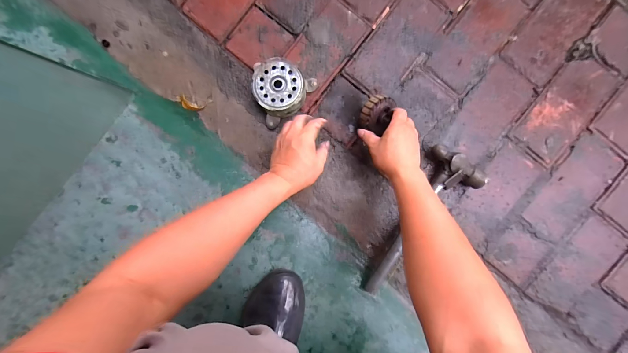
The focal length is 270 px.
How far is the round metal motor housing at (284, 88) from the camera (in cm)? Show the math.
Endpoints: (309, 77), (272, 129)
Physical size ≈ 12.9 cm
Size in pixels = √((309 - 272)² + (129 - 77)²) = 64 px
Distance = focal length · physical size / size in pixels = 270 · 12.9 / 64 = 54.4 cm
